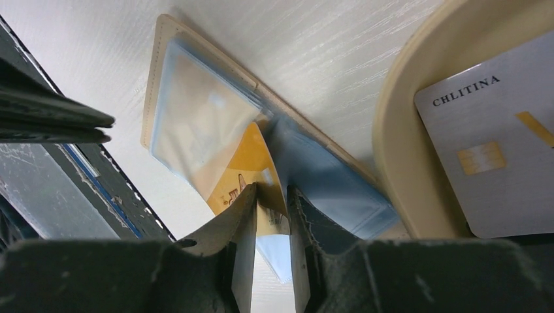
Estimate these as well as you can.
Operator: distance from camera to the oval tan tray at pixel <473, 29> (meters)? Digits only.
Robot: 0.08
Operator: Left/right offset of the oval tan tray at pixel <473, 29> with respect to the end effector (meters)? Digits only. Positive means right.
Robot: +0.06
